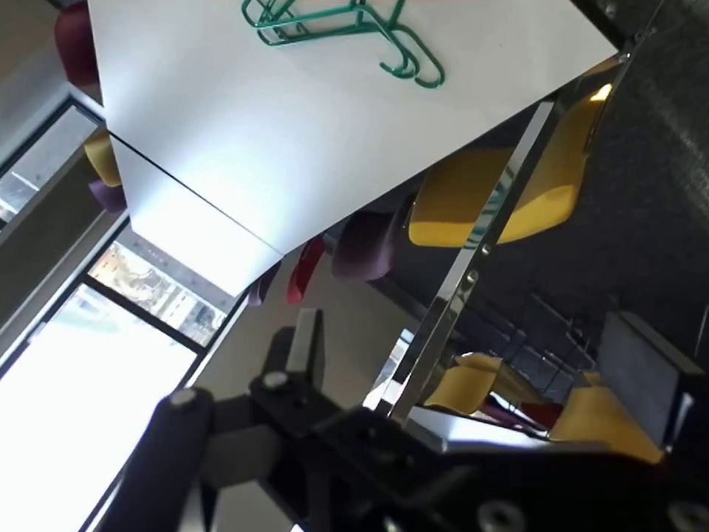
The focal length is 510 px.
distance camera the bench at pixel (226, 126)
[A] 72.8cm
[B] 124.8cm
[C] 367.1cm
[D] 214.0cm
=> B
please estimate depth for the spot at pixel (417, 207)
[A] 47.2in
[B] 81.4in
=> A
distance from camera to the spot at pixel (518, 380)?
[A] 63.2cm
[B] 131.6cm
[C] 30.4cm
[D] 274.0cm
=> D
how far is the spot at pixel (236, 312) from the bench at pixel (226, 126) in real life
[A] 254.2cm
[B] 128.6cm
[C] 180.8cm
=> A
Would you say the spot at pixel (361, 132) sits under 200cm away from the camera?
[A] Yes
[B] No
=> A
